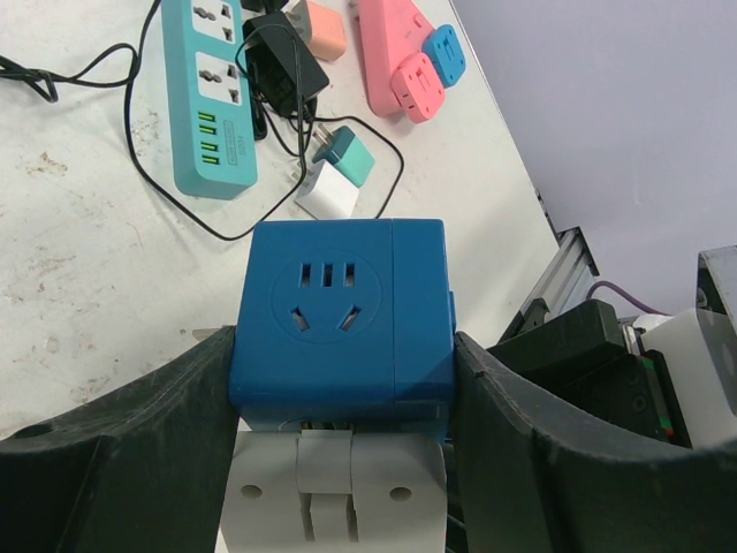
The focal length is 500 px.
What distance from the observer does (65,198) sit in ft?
0.965

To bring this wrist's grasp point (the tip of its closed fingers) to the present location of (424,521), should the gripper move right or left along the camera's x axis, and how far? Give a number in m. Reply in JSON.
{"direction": "right", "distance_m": 0.022}

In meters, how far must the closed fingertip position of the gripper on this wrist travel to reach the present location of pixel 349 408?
0.027

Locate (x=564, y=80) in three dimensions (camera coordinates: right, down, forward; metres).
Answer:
(0.284, -0.284, 0.723)

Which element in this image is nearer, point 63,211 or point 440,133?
point 63,211

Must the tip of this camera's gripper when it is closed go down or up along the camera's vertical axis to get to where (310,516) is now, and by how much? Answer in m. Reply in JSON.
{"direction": "down", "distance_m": 0.051}

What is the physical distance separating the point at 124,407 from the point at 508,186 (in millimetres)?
675

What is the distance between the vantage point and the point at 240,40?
0.375m

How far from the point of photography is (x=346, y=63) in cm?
50.3

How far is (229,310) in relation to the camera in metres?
0.357

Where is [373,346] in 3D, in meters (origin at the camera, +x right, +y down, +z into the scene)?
(0.001, 0.018, 0.129)

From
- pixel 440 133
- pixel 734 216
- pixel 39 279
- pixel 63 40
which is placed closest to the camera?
pixel 39 279

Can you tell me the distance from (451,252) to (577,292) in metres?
0.321

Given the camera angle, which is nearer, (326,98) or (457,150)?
(326,98)

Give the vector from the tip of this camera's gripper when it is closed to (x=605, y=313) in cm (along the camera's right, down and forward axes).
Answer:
(9.8, -0.4, 4.2)

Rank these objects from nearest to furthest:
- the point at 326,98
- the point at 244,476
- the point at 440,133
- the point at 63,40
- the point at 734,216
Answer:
the point at 244,476 → the point at 63,40 → the point at 326,98 → the point at 440,133 → the point at 734,216

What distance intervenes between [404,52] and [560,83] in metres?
0.328

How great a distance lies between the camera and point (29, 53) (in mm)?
297

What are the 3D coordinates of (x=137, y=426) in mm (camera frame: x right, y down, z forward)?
(-37, 24, 79)

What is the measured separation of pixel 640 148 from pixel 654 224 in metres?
0.119

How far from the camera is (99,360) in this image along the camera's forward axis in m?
0.289

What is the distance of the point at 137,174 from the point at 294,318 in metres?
0.249

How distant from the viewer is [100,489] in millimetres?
68

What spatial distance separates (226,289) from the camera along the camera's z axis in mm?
358

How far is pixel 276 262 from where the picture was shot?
0.144 meters

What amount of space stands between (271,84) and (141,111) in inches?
4.39

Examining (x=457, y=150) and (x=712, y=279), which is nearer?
(x=712, y=279)
